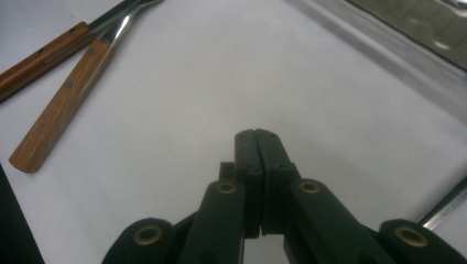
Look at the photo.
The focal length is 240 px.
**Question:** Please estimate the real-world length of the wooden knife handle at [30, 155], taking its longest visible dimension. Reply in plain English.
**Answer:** 9.7 cm.

